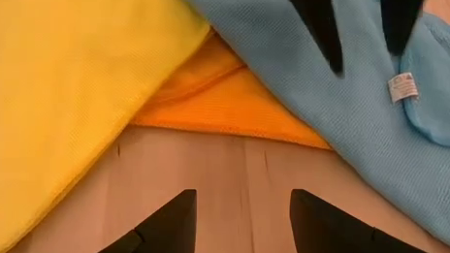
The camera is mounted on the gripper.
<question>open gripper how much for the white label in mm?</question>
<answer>20</answer>
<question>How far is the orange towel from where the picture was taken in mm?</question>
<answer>233</answer>
